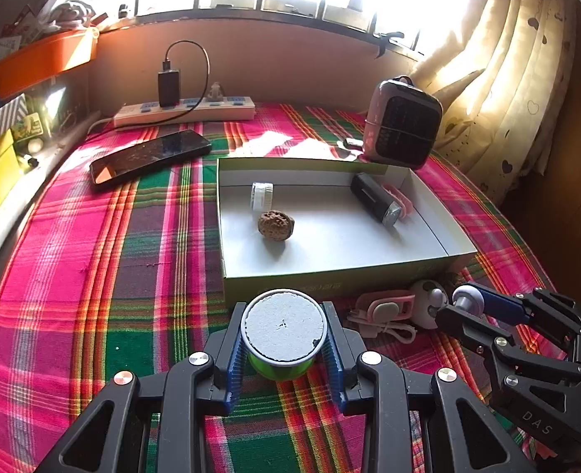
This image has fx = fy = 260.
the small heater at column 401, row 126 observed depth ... 32.6 centimeters
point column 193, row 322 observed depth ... 15.7 centimeters
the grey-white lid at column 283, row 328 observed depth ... 9.4 centimeters
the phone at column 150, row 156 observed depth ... 27.2 centimeters
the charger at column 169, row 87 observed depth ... 34.9 centimeters
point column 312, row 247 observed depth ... 22.2 centimeters
